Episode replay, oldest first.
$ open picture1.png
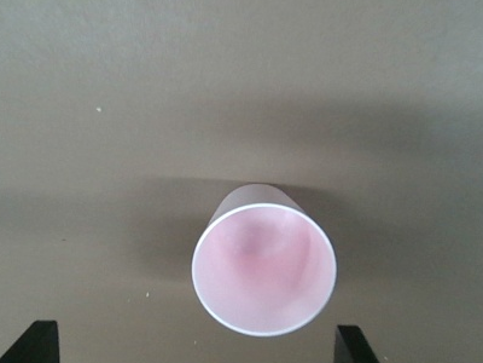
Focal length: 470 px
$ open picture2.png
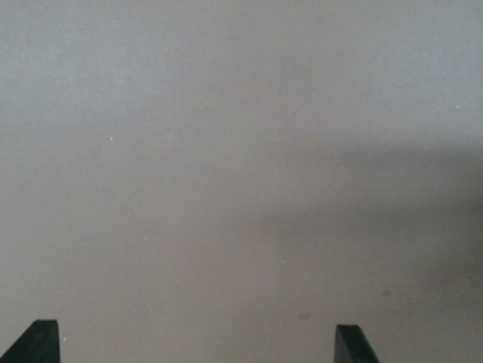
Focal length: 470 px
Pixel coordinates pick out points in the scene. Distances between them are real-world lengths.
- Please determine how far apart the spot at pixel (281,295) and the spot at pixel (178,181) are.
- 209 mm.
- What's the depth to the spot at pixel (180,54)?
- 583 mm.
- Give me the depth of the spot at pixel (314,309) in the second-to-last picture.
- 260 mm.
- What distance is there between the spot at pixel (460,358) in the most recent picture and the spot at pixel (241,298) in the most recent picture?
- 322 mm.
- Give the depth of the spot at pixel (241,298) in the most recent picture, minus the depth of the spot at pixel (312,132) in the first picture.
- 324 mm.
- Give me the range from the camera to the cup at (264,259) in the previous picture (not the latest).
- 323 mm.
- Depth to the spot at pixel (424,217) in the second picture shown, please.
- 633 mm.
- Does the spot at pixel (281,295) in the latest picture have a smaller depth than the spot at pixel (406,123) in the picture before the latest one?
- No.
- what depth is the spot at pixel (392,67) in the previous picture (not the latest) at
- 305 mm.
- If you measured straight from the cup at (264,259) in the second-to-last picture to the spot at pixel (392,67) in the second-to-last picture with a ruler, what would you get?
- 153 mm.
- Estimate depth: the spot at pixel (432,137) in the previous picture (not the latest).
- 317 mm.
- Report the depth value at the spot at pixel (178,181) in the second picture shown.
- 609 mm.
